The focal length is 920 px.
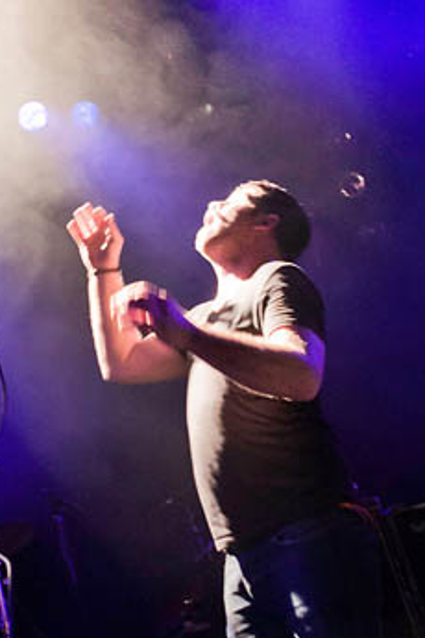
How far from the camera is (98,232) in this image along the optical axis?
3.05 metres

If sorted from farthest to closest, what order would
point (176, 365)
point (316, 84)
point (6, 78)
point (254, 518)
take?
1. point (316, 84)
2. point (6, 78)
3. point (176, 365)
4. point (254, 518)

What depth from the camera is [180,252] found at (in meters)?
7.73

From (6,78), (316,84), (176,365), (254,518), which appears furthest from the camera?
(316,84)

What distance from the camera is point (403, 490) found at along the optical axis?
7927mm

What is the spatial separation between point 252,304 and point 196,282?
498cm

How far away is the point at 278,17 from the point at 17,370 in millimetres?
3528

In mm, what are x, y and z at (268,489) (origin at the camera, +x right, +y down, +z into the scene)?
(152, 472, 2625)

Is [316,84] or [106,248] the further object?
[316,84]

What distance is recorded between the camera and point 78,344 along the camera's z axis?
778 centimetres

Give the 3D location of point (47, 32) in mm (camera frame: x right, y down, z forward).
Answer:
(-1088, -1893, 5884)

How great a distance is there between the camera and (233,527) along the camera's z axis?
104 inches

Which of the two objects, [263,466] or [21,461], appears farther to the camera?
[21,461]

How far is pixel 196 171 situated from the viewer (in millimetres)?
7307

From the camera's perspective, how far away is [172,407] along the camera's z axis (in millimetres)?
7914

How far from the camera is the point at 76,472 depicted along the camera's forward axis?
769cm

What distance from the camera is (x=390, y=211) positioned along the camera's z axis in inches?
312

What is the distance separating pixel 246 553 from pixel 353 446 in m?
5.44

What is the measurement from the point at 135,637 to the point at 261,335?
5.16m

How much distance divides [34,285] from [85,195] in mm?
954

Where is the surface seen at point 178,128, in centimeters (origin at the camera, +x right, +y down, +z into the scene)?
(-27, -147, 702)

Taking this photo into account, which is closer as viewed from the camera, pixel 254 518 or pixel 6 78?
pixel 254 518

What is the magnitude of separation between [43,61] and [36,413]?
3049 millimetres
